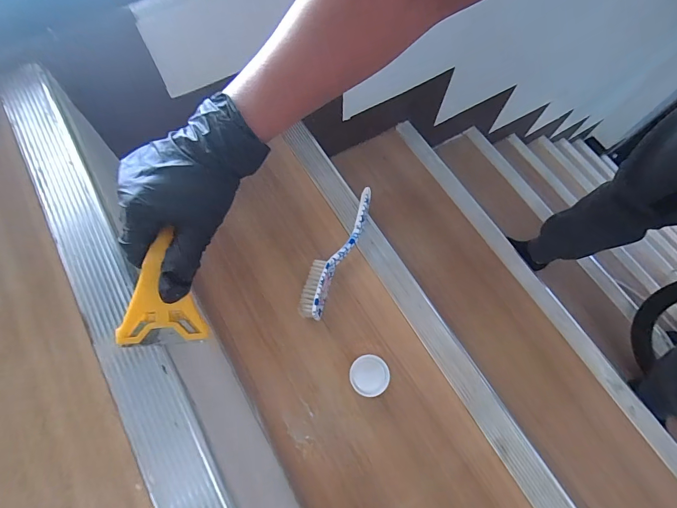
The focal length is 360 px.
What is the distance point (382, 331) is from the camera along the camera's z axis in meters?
0.49

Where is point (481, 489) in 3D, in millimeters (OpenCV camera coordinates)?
(167, 275, 423)

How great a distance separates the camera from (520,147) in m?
1.39

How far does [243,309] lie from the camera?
19.01 inches

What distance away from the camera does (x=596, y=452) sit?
62.6 centimetres

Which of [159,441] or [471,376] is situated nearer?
[159,441]

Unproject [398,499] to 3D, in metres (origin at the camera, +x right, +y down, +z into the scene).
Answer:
(0.069, 0.280, 0.414)

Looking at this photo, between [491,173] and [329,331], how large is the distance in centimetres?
87.3

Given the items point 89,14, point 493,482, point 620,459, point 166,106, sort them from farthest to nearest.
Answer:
point 620,459 > point 166,106 > point 493,482 > point 89,14

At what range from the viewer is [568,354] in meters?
0.69

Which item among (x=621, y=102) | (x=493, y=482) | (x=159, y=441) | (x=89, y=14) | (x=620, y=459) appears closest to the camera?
(x=159, y=441)

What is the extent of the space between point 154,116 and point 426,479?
583 millimetres

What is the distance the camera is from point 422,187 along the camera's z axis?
0.78 m

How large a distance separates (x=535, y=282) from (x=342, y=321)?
46.0cm

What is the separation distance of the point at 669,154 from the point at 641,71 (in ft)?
4.71

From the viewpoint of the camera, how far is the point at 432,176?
784mm

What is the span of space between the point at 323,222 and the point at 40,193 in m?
0.33

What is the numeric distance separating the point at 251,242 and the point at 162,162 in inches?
10.27

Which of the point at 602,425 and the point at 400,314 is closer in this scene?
the point at 400,314

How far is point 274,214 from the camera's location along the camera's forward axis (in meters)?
0.53

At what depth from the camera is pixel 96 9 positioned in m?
0.38

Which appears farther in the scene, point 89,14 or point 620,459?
point 620,459

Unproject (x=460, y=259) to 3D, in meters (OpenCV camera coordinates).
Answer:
(0.255, 0.012, 0.756)
